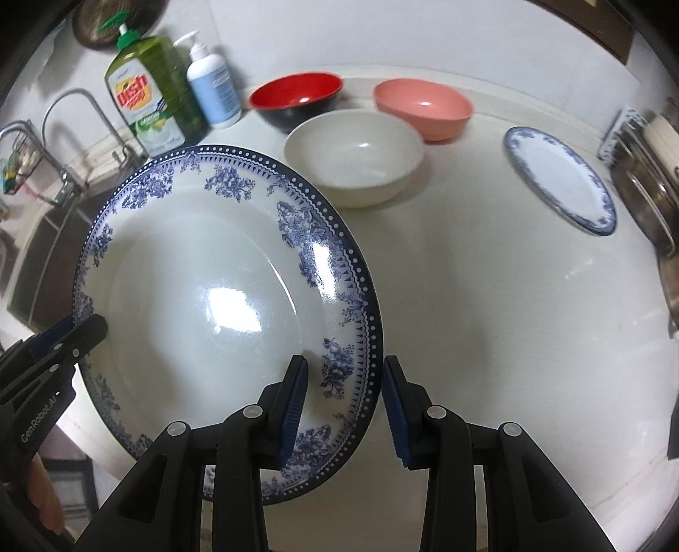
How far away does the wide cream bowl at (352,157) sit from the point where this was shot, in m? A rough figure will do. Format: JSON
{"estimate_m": 0.25}
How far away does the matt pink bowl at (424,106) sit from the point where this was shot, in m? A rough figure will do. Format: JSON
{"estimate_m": 0.28}
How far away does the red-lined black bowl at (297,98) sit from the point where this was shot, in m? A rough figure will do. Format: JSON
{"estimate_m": 0.29}
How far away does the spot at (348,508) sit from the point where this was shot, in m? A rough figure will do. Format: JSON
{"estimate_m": 0.14}
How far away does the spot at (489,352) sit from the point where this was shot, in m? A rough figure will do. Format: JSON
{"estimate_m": 0.18}
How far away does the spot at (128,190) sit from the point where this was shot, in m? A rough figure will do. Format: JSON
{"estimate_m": 0.11}
